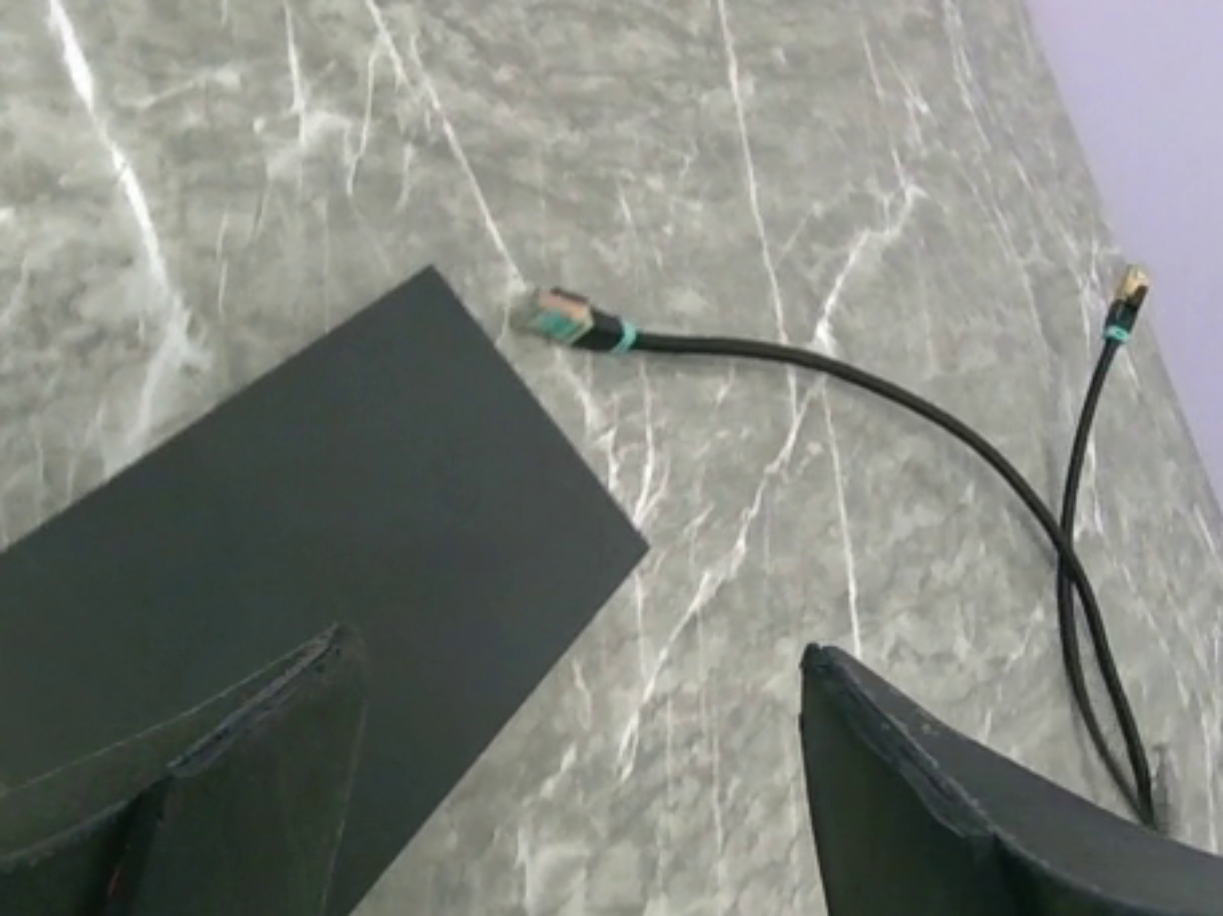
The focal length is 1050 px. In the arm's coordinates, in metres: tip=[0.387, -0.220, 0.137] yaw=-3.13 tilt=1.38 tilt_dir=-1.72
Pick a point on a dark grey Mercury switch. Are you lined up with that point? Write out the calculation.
Dark grey Mercury switch: at (385, 490)
Spot straight below the gripper: (259, 792)
Error right in the image ≈ 0.009 m
Error up in the image ≈ 0.068 m
Image right, in the arm's axes = (cos(yaw), sin(yaw)) = (cos(-3.13), sin(-3.13)) = (-1.000, -0.012)
Image up, in the arm's axes = (-sin(yaw), cos(yaw)) = (0.012, -1.000)
Move = error right × image right + error up × image up = 0.009 × (-1.000, -0.012) + 0.068 × (0.012, -1.000) = (-0.008, -0.068) m
New position = tip + move = (0.387, -0.220) + (-0.008, -0.068) = (0.379, -0.288) m
Length of the move = √((-0.008)² + (-0.068)²) = 0.068 m
Lined up (within 0.02 m)? 0.068 ≥ 0.02, so no
